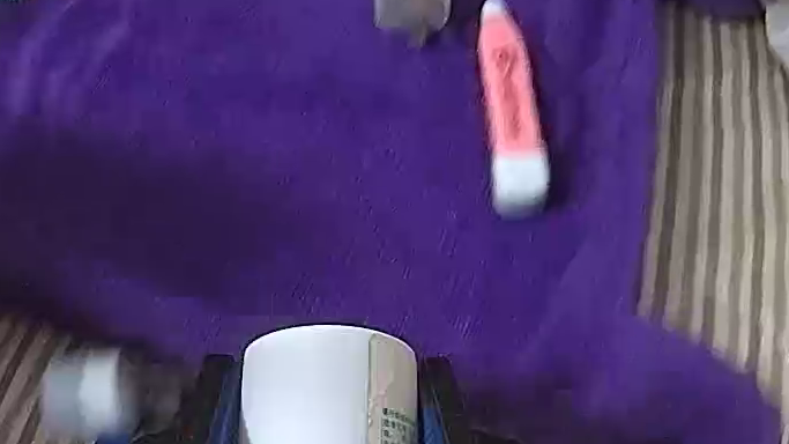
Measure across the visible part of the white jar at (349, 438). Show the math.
Actual size: about 2.6 cm
Edge pixels: (238, 438), (418, 438)
Size in pixels = 418 - 238 = 180 px
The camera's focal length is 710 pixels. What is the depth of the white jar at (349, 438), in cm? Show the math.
Depth = focal length * actual size / size in pixels = 710 * 2.6 / 180 = 10.3 cm
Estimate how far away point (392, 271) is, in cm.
19.7
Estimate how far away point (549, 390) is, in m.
0.139
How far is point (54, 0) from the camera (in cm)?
29.0
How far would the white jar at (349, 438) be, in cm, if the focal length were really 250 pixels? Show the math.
Depth = focal length * actual size / size in pixels = 250 * 2.6 / 180 = 3.6 cm
